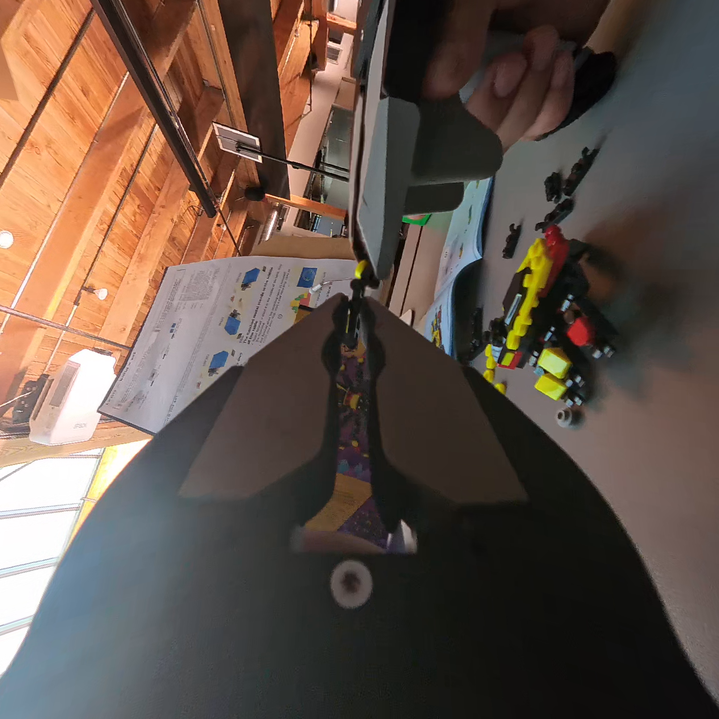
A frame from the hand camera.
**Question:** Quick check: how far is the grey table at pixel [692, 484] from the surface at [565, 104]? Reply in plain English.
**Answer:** The grey table at pixel [692, 484] and the surface at [565, 104] are 0.166 m apart.

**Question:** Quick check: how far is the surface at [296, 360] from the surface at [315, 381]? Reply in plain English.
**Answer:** The surface at [296, 360] and the surface at [315, 381] are 0.010 m apart.

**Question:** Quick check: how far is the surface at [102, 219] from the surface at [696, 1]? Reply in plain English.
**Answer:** The surface at [102, 219] and the surface at [696, 1] are 4.699 m apart.

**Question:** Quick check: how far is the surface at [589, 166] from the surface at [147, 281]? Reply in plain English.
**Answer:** The surface at [589, 166] and the surface at [147, 281] are 5.051 m apart.

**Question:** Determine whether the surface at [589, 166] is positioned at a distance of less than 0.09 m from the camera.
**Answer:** Nope.

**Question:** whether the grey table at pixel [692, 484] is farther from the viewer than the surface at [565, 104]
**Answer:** Nope.

